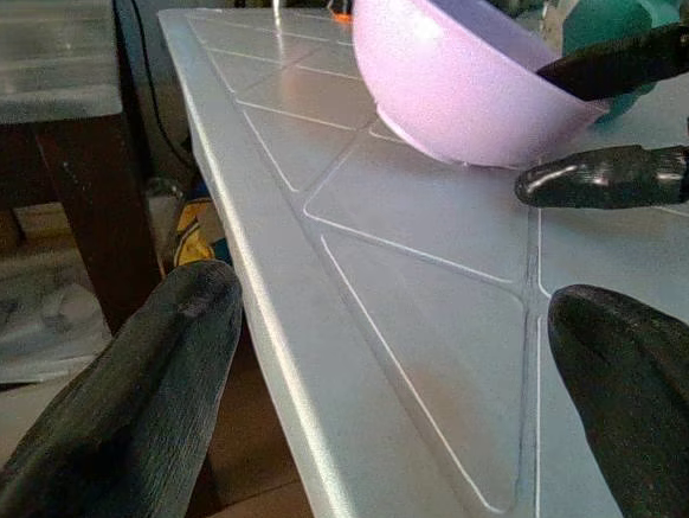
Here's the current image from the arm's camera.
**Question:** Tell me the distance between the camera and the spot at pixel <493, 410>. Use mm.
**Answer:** 129mm.

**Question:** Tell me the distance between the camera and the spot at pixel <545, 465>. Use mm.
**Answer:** 115mm.

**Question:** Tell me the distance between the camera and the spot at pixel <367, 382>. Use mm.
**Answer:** 137mm.

